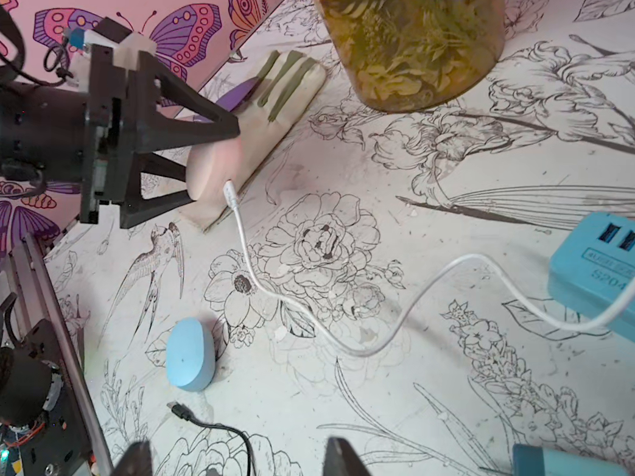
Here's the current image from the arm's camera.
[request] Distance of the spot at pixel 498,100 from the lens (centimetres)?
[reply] 39.4 centimeters
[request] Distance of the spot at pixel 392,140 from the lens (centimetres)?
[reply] 41.4 centimeters
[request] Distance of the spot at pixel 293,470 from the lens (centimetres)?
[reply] 28.8 centimeters
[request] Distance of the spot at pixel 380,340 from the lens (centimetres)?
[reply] 31.7 centimeters
